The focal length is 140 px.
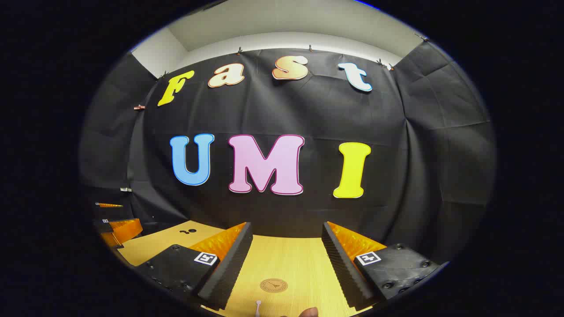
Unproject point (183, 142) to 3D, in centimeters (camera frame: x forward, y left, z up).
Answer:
(64.5, 54.9, 12.8)

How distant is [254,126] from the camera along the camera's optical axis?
0.65 metres

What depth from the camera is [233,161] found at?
2.181 feet

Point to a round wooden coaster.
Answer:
[273,285]

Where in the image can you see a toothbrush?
[258,304]

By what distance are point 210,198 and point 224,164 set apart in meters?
0.24

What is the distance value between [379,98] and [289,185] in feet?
2.44

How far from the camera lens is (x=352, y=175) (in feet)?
2.06

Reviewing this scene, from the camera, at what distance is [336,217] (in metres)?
0.65

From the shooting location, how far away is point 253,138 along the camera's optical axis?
2.124 ft

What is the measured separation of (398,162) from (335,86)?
1.919 feet

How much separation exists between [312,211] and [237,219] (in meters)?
0.41

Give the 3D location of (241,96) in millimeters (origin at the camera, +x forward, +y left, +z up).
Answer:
(645, 214, 394)

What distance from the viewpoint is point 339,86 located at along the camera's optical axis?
61.3 cm

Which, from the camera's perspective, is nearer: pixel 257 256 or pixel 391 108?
pixel 257 256

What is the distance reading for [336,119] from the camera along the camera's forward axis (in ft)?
2.04

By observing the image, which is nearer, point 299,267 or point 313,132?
point 299,267

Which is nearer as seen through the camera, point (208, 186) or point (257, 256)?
point (257, 256)

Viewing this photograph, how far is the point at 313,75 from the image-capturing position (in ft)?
2.04
